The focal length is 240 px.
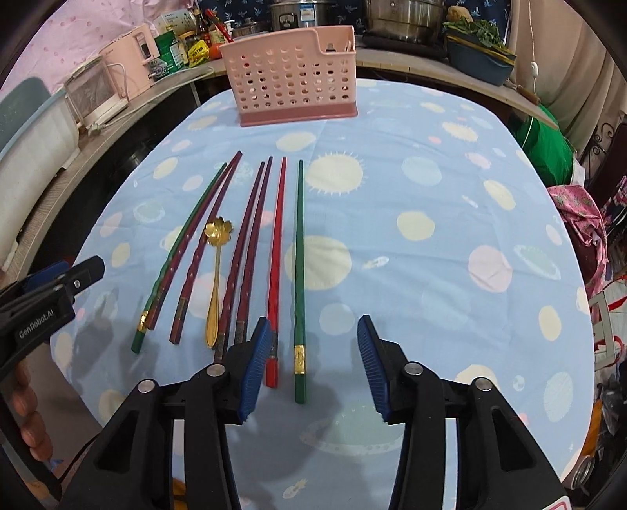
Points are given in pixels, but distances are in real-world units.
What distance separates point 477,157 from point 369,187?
0.593 ft

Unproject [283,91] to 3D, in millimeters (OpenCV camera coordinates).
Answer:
(-45, -245, 282)

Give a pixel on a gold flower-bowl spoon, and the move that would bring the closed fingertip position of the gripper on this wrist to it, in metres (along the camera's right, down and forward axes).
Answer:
[216,271], offset (-0.087, -0.030, 0.071)

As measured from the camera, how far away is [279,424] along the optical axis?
0.442ft

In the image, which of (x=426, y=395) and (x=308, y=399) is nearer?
(x=426, y=395)

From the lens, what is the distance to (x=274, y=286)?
0.607 feet

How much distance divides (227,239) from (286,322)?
0.099 m

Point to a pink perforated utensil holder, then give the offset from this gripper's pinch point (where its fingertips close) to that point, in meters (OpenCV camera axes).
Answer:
(292, 86), offset (-0.033, -0.286, 0.147)

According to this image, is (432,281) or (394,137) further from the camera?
(394,137)

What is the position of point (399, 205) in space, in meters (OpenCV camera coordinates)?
(0.079, -0.055, 0.216)

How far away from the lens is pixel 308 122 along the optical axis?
0.315 metres

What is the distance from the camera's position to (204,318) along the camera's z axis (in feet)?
0.584

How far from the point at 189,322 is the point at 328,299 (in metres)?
0.115

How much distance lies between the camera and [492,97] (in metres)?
0.404

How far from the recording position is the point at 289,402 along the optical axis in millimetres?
142

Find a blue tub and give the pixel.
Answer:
[478,63]

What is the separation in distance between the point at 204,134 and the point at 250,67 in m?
0.146

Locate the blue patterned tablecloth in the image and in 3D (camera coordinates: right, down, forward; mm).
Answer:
(431,188), at (121, -78, 224)

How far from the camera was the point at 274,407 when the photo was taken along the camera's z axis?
5.56 inches

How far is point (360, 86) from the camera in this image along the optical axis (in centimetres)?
39.3

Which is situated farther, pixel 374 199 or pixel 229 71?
pixel 229 71
